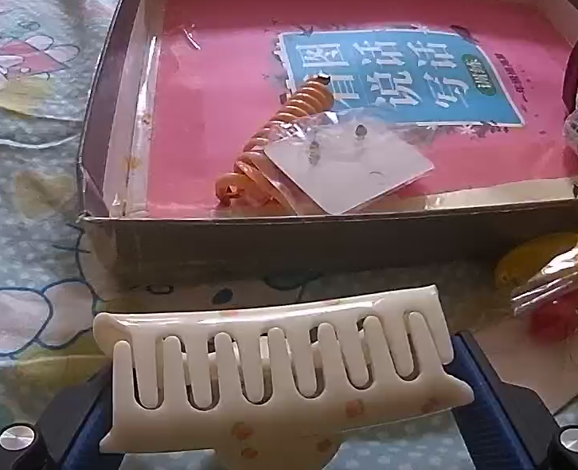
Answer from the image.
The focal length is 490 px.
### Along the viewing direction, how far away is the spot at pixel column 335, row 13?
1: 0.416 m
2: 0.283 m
2

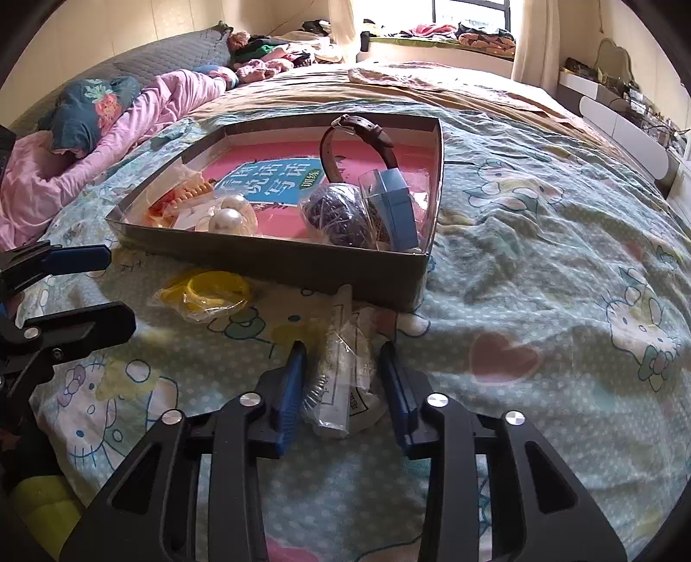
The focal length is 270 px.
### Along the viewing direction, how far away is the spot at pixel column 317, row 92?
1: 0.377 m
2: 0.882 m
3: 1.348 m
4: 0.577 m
4

